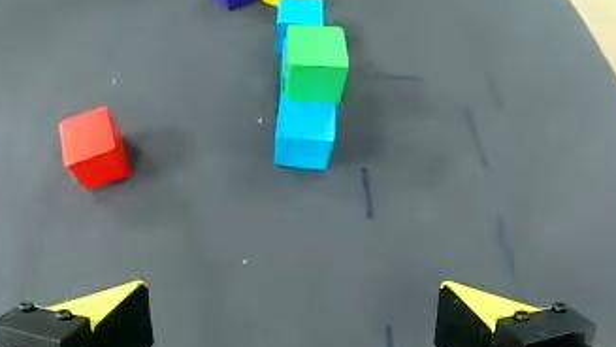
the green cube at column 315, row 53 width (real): 1.2 in
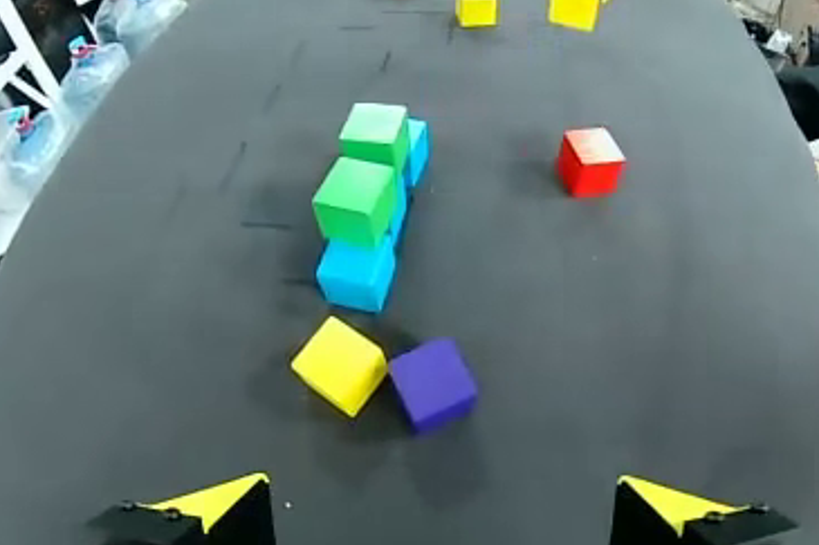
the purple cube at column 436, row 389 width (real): 1.2 in
